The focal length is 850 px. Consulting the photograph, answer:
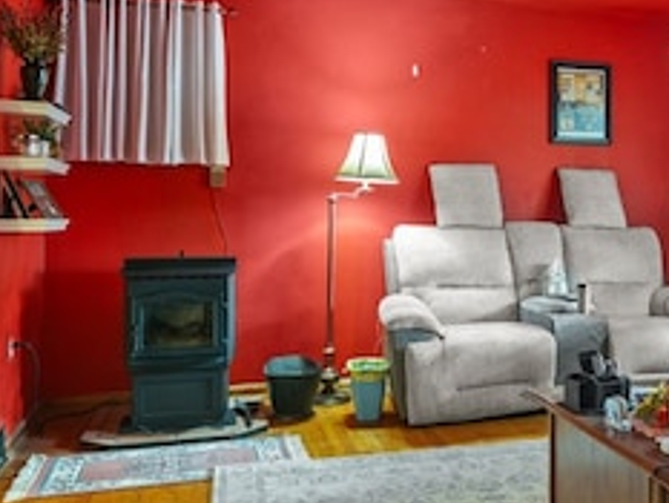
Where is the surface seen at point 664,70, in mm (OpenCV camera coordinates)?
(2275, -1258, 5543)

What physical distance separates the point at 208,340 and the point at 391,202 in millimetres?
1456

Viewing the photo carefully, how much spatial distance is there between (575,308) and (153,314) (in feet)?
7.08

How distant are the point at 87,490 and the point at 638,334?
8.94 ft

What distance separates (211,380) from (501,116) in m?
2.39

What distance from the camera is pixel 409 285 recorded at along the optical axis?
16.0 ft

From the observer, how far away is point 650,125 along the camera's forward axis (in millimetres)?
5557

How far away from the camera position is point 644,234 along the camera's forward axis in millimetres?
5176

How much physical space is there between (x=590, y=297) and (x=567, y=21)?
1870 mm

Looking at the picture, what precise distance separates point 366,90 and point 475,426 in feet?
7.11

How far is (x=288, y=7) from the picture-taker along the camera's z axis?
5.17 meters

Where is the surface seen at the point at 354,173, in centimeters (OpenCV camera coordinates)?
(14, -43, 478)

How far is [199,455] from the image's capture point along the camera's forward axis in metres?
4.11

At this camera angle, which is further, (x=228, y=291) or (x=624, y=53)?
(x=624, y=53)

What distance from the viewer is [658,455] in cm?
211

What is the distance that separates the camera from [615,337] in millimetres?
4496

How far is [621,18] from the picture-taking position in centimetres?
545

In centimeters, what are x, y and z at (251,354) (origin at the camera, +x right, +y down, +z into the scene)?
(-42, 59, 524)

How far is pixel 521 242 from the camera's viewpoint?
16.6 ft
